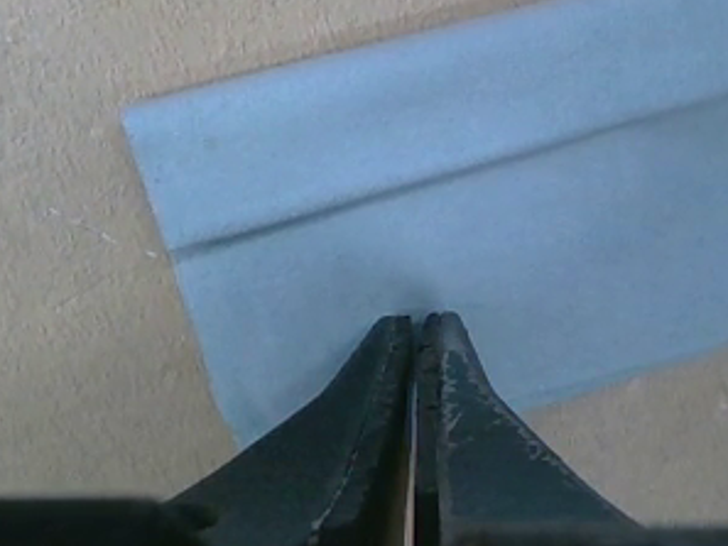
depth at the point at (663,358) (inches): 6
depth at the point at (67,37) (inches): 5
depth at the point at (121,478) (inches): 6
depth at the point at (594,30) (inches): 6
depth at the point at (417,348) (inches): 5
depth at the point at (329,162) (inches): 6
